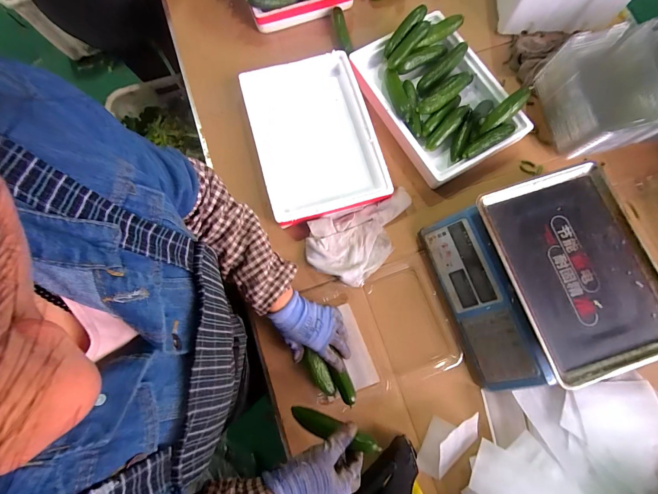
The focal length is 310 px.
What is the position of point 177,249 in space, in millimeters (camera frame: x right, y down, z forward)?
(-147, 3, 296)

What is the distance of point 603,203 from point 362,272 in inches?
17.86

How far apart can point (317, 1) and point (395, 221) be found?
556mm

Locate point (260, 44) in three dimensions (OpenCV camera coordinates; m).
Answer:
(-0.181, -0.533, 0.805)

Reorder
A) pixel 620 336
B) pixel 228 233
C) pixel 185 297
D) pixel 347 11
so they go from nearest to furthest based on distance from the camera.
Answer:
1. pixel 185 297
2. pixel 228 233
3. pixel 620 336
4. pixel 347 11

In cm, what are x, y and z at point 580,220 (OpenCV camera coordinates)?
(45.3, -4.7, 55.0)

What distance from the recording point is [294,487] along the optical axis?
1.243 ft

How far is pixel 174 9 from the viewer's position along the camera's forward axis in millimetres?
910

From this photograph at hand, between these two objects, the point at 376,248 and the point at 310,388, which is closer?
the point at 310,388

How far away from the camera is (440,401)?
56.9 centimetres

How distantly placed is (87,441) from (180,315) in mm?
121

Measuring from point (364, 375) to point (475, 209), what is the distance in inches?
14.59

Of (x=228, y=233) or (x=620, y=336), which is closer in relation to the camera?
(x=228, y=233)

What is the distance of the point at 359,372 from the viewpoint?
0.574m

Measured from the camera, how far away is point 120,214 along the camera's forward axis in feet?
0.844

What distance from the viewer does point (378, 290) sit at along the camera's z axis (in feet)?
2.008

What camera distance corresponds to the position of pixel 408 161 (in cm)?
67.4

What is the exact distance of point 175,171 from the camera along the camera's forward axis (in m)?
0.363

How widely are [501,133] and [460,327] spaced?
40.9 cm

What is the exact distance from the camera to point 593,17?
72.8 centimetres

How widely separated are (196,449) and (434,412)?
439mm

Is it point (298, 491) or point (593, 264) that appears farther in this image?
point (593, 264)

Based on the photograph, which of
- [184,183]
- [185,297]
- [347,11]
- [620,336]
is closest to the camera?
[185,297]
